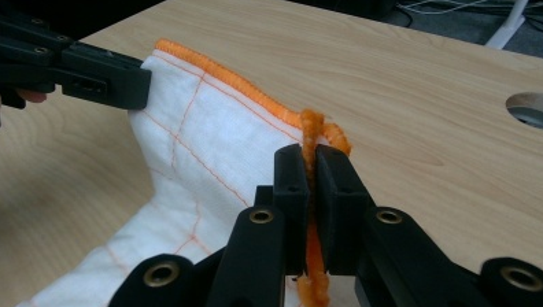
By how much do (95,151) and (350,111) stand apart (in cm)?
23.9

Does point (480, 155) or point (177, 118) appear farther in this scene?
point (480, 155)

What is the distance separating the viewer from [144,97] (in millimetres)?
164

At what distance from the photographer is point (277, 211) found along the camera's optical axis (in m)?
0.072

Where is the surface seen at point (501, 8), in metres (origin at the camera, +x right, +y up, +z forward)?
(1.311, 0.825, 1.669)

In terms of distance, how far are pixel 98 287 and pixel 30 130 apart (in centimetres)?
22.3

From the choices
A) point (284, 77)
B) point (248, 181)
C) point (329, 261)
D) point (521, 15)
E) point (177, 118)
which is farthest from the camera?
point (521, 15)

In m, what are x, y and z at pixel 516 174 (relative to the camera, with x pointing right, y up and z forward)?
(0.175, -0.015, 0.207)

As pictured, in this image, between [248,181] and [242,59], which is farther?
[242,59]

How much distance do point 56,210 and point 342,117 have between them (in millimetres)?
248

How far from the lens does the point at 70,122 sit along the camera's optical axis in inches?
12.40

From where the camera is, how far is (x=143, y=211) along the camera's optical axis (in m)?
0.218

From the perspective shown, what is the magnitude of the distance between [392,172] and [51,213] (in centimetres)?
26.6

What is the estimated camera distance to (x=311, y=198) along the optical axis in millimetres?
94

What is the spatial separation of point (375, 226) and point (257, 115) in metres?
0.073

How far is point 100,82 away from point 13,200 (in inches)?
7.01

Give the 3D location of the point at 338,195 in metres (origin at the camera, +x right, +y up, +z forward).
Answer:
(0.017, -0.010, 0.074)

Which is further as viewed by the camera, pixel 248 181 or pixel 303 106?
pixel 303 106

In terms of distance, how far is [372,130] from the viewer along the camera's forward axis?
25.3 cm

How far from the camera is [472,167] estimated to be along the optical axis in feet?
0.705

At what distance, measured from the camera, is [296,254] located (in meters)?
0.078

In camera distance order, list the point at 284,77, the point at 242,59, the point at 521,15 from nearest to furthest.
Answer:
1. the point at 284,77
2. the point at 242,59
3. the point at 521,15

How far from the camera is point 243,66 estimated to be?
1.144ft
